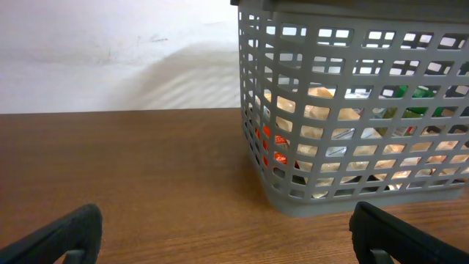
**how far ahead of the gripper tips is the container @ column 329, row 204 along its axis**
182mm

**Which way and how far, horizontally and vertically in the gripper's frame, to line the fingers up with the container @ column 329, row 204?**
right: 131mm; down: 162mm

